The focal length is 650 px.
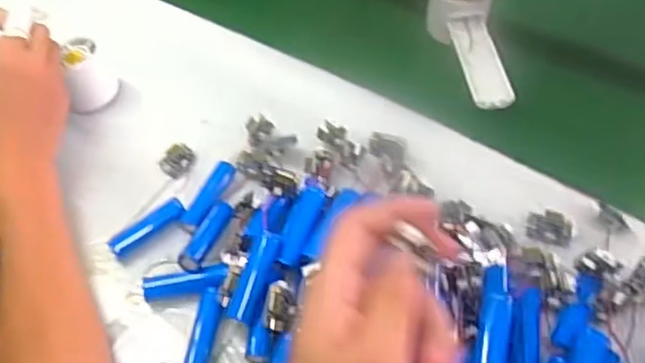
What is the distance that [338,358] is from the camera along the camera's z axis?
29.3 centimetres

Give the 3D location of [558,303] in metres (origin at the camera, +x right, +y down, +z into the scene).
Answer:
(0.151, 0.078, 0.463)

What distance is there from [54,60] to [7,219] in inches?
5.72

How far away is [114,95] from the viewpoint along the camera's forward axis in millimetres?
598

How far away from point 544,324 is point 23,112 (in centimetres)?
38.9

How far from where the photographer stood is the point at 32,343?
396 mm

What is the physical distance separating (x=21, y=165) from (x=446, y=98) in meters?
0.482

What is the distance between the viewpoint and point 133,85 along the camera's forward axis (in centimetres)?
60.8

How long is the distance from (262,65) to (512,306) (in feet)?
1.049

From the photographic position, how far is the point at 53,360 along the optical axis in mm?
393

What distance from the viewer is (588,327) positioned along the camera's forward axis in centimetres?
44.7

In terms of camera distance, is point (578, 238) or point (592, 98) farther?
point (592, 98)

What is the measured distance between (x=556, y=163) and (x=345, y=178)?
632mm

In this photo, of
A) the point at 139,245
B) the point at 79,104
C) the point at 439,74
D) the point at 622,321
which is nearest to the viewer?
the point at 622,321

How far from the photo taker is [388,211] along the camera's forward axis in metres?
0.314

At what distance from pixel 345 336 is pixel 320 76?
1.199 feet

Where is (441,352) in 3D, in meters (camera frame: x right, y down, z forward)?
(0.053, 0.077, 0.318)

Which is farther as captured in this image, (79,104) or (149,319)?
(79,104)

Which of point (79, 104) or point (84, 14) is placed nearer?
point (79, 104)

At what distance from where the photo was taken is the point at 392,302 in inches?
12.13

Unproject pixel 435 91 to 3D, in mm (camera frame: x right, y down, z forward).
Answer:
(128, -107, 777)

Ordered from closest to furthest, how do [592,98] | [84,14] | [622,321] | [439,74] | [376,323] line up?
[376,323]
[622,321]
[84,14]
[439,74]
[592,98]

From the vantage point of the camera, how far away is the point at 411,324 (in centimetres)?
30.7
